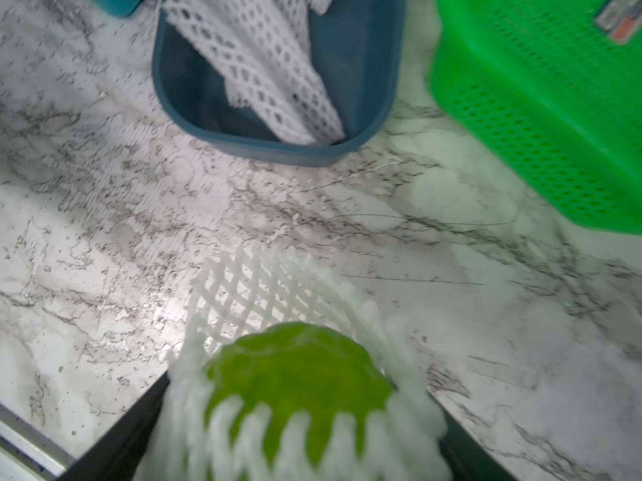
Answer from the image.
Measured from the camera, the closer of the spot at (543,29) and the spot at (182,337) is the spot at (182,337).
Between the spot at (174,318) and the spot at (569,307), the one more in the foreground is the spot at (174,318).
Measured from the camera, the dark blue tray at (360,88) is 24.1 centimeters away.
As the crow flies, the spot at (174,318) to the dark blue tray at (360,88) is 24.9 centimeters.
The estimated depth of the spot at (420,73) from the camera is 25.3 centimeters.
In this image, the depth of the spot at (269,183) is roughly 23.7 centimeters.
